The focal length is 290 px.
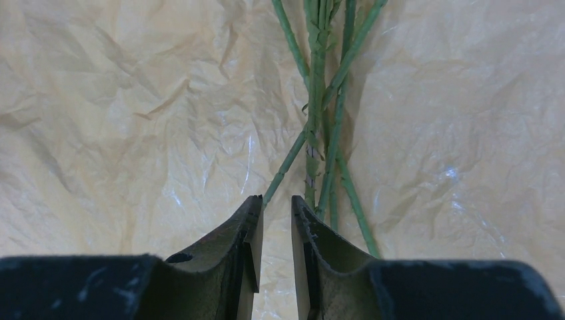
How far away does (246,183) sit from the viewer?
185mm

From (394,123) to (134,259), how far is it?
14.4cm

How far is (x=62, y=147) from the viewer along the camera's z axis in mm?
214

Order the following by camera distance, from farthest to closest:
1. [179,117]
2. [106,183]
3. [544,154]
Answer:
[106,183], [179,117], [544,154]

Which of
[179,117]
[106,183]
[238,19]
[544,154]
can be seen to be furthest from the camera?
[106,183]

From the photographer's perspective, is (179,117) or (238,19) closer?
(238,19)

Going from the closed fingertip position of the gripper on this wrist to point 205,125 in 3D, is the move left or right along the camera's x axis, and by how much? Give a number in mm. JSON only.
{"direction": "left", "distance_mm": 45}

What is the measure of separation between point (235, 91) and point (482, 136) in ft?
0.439

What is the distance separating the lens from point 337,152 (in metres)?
0.162

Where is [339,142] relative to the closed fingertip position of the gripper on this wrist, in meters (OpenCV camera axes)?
(0.036, -0.031, 0.013)

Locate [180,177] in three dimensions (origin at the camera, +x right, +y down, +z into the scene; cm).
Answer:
(-6.9, 1.1, 19.5)

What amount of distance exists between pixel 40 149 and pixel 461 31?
0.932ft

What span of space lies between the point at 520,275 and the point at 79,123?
0.250 meters

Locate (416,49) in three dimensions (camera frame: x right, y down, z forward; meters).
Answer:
(0.065, -0.055, 0.140)

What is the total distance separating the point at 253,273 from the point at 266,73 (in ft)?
0.356

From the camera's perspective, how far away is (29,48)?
0.205 m

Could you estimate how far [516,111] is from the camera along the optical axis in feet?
0.433

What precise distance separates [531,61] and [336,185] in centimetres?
10.6

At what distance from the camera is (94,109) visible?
7.97 inches

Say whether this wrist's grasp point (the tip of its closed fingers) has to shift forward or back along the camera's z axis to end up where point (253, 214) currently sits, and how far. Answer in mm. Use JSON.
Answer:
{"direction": "back", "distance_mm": 33}

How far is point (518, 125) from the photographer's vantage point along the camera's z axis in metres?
0.133

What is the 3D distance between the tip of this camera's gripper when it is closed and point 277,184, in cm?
3.0

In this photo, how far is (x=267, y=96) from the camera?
169mm

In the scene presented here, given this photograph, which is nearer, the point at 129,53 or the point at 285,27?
the point at 285,27

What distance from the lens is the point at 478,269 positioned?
0.108ft

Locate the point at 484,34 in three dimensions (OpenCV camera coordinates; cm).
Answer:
(9.0, -5.7, 12.7)

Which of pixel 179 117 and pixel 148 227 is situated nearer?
pixel 179 117
